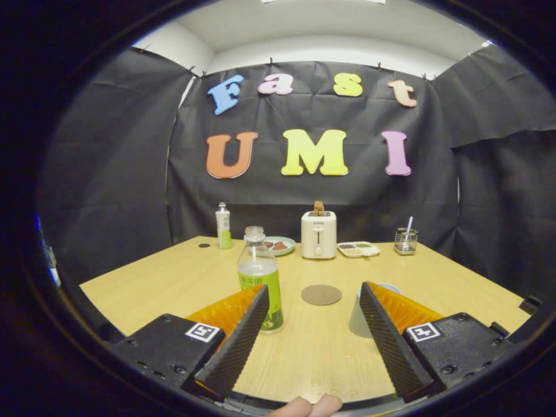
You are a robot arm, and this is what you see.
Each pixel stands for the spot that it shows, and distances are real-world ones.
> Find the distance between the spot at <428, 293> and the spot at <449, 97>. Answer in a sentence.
A straight line from the spot at <428, 293> to the spot at <449, 97> would be 138.0 cm long.
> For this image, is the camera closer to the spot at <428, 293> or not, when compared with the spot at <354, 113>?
Yes
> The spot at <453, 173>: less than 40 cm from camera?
No
